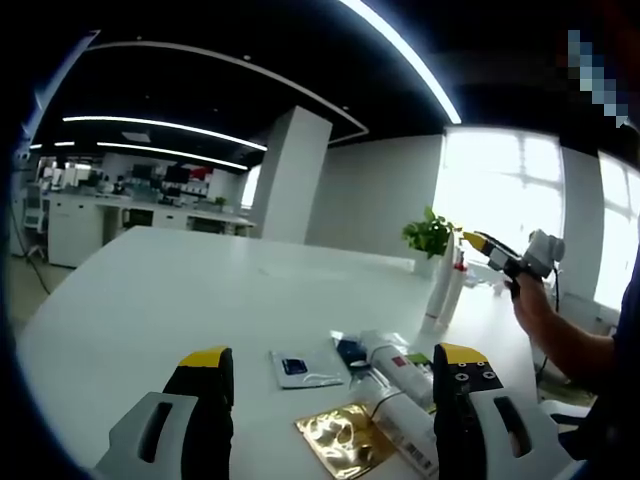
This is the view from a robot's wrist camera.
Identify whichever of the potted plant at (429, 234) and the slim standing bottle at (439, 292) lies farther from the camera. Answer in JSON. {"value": "potted plant"}
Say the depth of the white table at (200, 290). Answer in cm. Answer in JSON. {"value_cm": 30}
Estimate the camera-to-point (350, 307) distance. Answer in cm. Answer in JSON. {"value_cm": 41}
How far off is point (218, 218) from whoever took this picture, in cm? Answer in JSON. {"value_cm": 237}
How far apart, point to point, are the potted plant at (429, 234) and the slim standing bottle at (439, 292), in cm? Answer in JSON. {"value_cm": 77}
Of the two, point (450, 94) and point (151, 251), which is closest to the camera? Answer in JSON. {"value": "point (151, 251)"}
